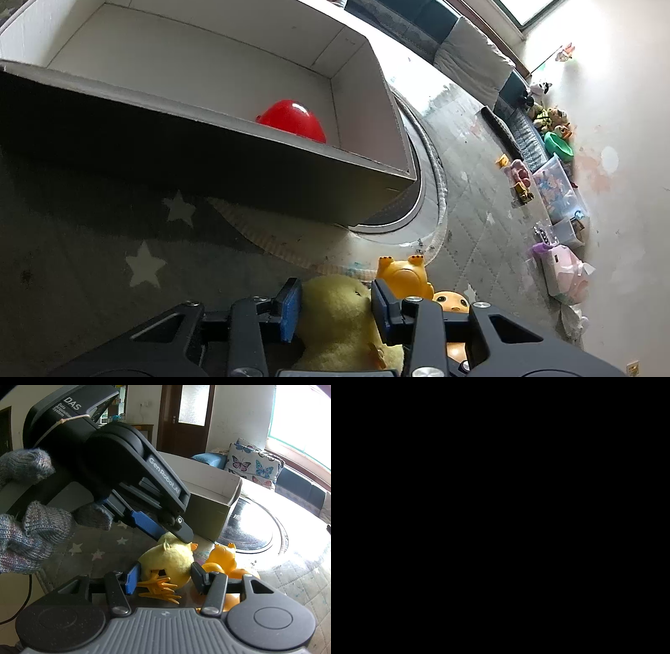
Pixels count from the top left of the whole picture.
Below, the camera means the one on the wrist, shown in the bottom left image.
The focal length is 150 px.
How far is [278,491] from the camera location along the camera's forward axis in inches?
55.09

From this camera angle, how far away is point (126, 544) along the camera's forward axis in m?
0.218

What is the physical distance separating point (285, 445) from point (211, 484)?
2374 millimetres

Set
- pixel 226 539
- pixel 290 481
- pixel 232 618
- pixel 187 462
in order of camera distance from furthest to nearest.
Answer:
pixel 290 481, pixel 187 462, pixel 226 539, pixel 232 618

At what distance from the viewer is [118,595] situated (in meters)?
0.067

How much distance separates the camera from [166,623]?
0.048 m

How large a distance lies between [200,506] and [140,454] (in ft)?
0.477

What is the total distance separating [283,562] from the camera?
0.210m

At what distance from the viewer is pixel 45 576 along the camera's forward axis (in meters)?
0.153

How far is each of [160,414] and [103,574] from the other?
253.7cm

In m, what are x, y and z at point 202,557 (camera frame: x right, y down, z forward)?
(0.052, 0.042, 0.214)

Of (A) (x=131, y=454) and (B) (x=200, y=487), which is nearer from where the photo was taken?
(A) (x=131, y=454)

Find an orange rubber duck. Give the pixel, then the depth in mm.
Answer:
(224,556), 169 mm

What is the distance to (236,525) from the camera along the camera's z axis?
289 millimetres

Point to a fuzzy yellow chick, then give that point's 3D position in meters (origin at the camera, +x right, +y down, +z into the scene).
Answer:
[171, 556], at (0.005, 0.024, 0.129)

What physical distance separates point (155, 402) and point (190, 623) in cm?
270.7

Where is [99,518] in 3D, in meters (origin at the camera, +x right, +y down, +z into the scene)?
(-0.055, -0.008, 0.120)

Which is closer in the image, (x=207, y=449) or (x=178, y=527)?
(x=178, y=527)

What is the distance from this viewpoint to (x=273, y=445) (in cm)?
167.0
